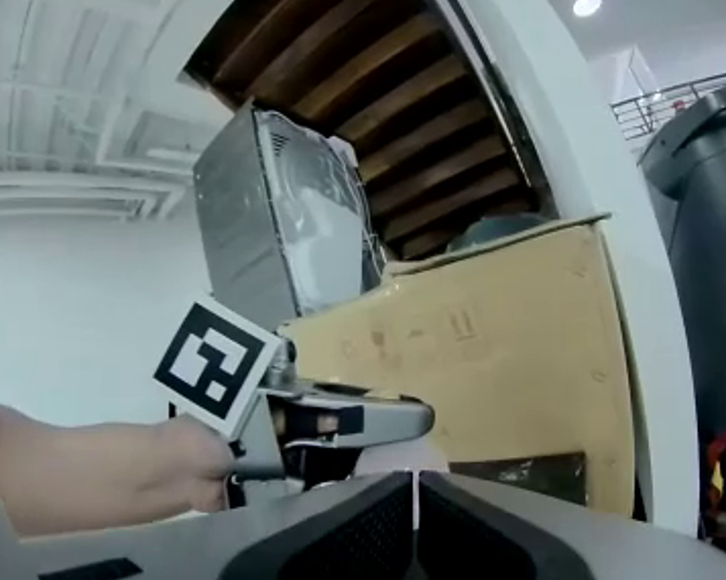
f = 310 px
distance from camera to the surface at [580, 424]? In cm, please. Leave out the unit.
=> 28.6
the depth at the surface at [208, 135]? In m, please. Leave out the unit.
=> 2.160
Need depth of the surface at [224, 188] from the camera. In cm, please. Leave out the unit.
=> 116.6
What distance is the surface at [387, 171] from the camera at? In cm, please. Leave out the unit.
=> 204.5
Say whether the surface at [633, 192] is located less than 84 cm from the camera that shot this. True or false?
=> True
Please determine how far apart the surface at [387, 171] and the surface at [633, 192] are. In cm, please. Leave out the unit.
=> 180.5
